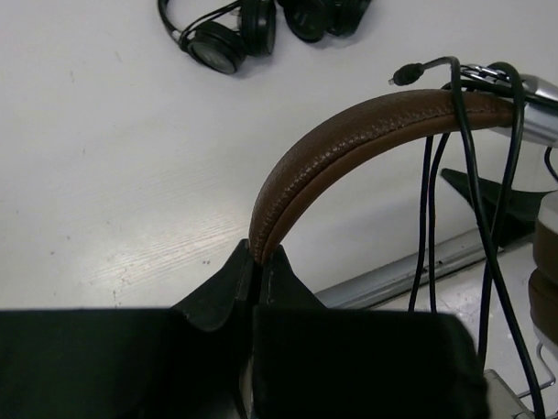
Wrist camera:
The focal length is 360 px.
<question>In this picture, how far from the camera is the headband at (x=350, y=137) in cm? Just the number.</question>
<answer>10.4</answer>
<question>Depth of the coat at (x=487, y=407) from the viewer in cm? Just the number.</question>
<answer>not found</answer>
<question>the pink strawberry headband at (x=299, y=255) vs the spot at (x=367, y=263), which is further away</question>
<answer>not in this picture</answer>
